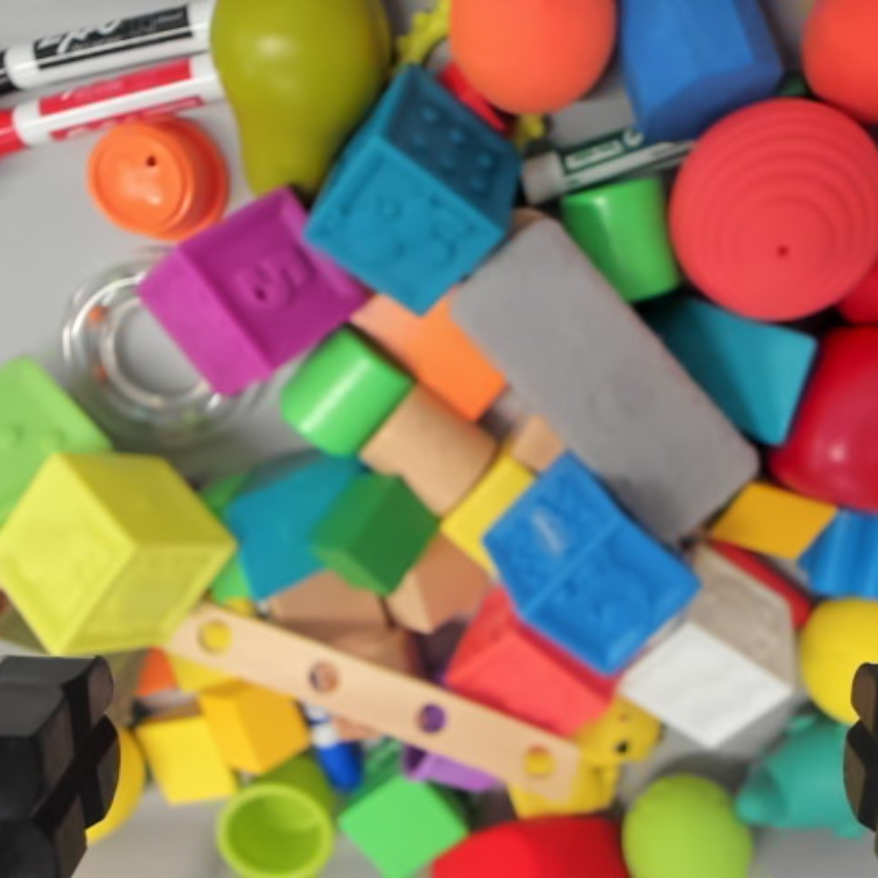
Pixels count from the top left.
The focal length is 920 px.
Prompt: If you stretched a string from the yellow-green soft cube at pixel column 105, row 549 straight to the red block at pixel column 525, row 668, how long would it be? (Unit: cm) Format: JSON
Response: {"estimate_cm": 17}

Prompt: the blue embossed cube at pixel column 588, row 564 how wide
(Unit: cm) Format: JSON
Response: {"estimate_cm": 7}

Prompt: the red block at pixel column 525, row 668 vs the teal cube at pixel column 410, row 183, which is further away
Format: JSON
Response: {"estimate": "red block"}

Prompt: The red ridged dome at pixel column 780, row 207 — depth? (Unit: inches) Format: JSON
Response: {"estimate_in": 13}

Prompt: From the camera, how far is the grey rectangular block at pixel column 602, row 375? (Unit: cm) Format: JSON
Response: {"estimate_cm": 34}

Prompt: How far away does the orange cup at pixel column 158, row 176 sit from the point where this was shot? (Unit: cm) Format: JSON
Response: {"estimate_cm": 36}

